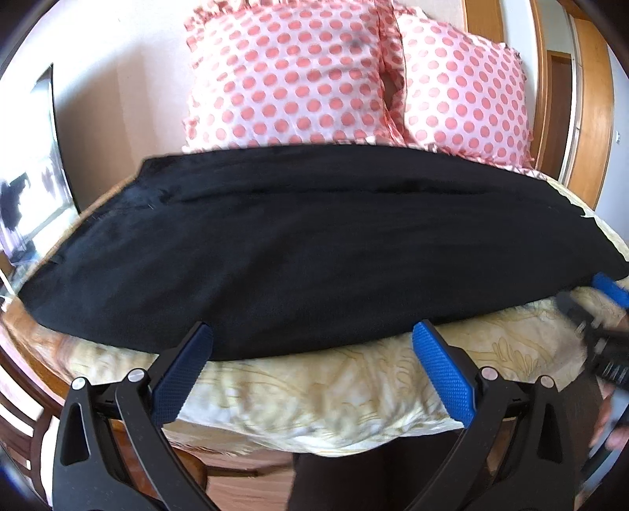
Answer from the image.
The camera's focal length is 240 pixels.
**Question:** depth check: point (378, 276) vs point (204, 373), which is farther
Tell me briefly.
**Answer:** I think point (378, 276).

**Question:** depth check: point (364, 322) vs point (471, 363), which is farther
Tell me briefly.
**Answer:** I think point (364, 322).

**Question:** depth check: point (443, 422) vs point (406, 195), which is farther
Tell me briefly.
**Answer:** I think point (406, 195).

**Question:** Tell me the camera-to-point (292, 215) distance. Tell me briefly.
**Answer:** Its depth is about 8.4 inches.

